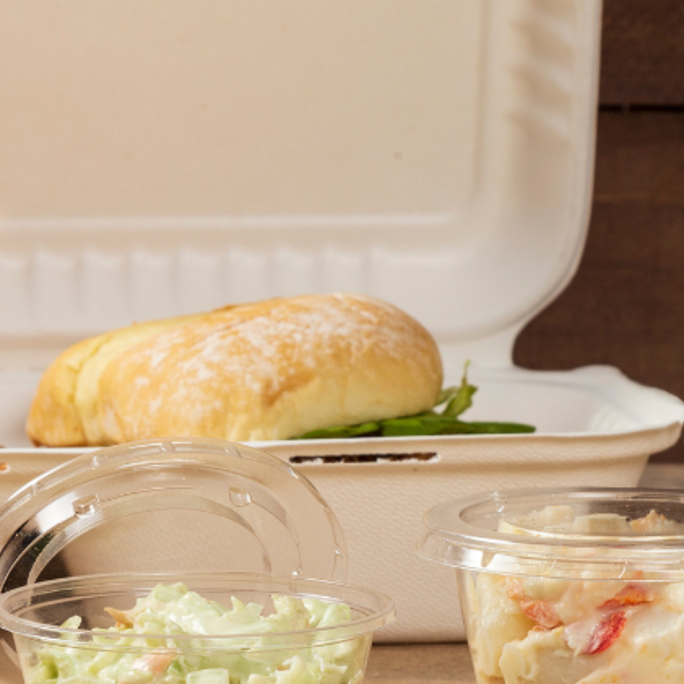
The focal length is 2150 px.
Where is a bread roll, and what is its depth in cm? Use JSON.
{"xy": [241, 372], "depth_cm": 51.3}
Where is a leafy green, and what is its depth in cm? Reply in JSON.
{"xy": [428, 419], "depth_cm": 54.1}
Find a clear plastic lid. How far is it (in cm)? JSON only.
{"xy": [619, 533], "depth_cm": 43.8}
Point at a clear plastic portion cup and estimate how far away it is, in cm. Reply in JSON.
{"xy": [171, 627], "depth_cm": 40.6}
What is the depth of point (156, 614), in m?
0.41
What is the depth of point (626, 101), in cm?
77.0
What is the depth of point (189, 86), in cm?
64.5
